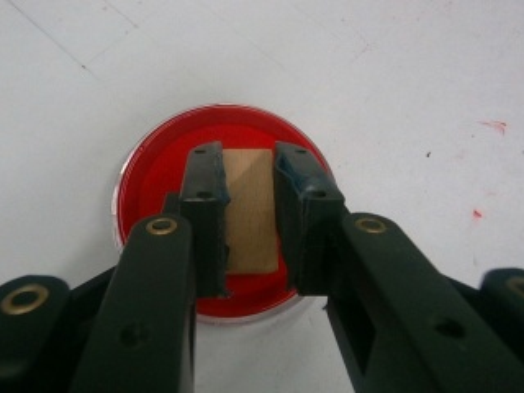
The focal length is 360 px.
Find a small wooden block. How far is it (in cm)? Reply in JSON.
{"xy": [248, 208], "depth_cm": 10.2}
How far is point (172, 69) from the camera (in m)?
0.15
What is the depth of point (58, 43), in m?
0.15
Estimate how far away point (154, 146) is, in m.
0.13
